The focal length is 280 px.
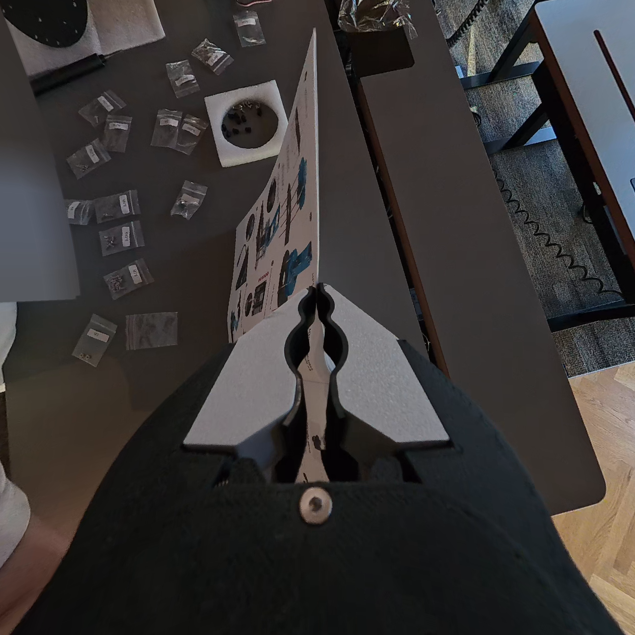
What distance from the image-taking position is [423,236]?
1.338 feet

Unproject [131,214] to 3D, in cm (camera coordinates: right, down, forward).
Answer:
(-28.0, -15.7, 41.6)

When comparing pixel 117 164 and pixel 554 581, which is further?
pixel 117 164

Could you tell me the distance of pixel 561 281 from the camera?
143.8 centimetres

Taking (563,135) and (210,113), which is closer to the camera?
(210,113)

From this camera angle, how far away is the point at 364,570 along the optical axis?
0.043 metres

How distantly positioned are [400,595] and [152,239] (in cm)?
47.7

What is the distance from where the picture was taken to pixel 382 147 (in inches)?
16.79

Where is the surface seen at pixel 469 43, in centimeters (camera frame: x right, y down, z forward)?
(92.9, -168.9, 165.2)

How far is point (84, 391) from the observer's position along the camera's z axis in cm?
38.4

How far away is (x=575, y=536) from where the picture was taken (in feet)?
4.380

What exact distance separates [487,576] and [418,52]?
0.644 meters

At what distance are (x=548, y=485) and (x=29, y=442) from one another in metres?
0.690

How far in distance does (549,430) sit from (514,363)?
96mm

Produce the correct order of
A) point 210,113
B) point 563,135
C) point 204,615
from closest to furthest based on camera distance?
point 204,615 → point 210,113 → point 563,135

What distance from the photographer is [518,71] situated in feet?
5.276

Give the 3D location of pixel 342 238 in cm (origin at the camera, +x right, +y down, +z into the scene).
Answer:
(3.8, -11.9, 40.8)

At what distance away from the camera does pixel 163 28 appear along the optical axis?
459 mm

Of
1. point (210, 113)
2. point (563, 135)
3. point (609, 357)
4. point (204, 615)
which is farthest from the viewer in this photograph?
point (609, 357)

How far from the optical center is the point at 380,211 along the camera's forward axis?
413 mm

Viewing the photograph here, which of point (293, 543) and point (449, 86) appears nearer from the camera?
point (293, 543)

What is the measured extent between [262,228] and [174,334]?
0.745 ft

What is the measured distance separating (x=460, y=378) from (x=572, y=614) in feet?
1.239
